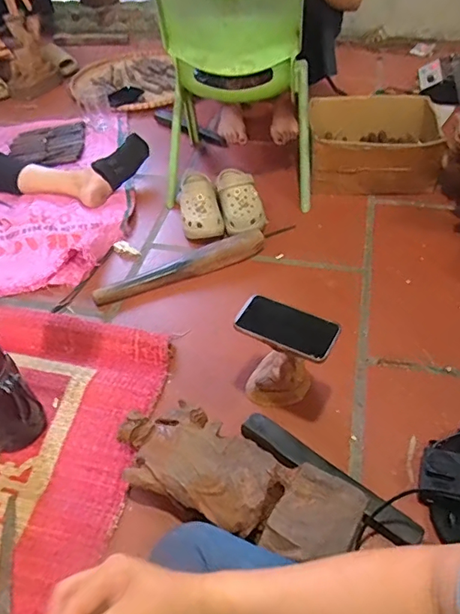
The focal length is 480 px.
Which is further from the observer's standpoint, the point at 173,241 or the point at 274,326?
the point at 173,241

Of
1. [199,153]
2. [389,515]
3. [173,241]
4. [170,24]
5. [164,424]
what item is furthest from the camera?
[199,153]

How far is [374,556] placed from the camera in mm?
380

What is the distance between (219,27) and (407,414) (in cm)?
81.4

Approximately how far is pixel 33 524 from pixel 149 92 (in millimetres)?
1410

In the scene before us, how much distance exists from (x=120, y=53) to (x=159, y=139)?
0.843m

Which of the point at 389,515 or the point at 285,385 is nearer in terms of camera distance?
the point at 389,515

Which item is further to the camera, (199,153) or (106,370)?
(199,153)

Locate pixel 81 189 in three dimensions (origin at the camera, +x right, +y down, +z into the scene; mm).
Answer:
(-376, -297, 1214)

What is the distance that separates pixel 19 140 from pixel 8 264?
535 millimetres

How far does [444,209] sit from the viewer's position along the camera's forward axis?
115.0 cm

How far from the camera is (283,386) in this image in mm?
798

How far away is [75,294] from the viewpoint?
3.402ft

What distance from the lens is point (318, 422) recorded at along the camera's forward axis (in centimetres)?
80.8

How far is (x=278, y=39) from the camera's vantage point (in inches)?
37.50

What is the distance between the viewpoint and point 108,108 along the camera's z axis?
1.487m

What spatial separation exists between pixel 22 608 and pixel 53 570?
0.176 feet

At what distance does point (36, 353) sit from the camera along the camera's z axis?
940 mm

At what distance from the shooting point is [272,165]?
1.393 metres

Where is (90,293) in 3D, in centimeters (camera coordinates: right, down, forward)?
(-29.7, -2.8, 102.1)

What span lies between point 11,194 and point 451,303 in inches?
44.23

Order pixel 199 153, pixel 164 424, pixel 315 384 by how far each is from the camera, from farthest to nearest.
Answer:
pixel 199 153
pixel 315 384
pixel 164 424

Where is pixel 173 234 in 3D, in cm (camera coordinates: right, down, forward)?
(-13.5, -17.5, 115.1)
